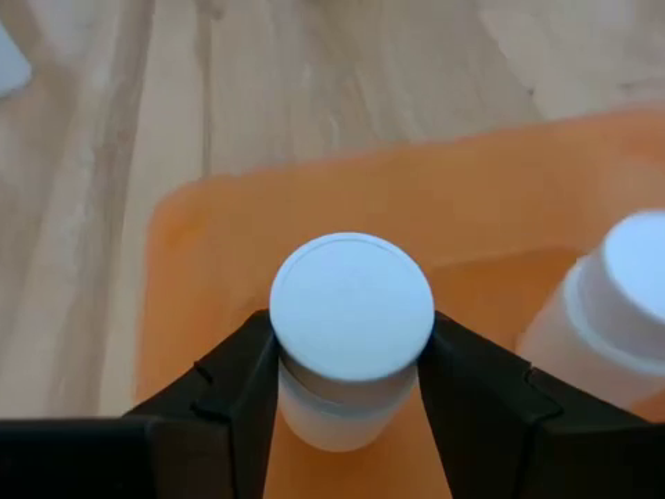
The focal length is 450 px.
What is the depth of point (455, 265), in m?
0.20
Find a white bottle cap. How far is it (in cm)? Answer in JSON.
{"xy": [657, 298], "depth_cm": 10.9}
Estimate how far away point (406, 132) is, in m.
0.25
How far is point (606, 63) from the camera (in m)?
0.27
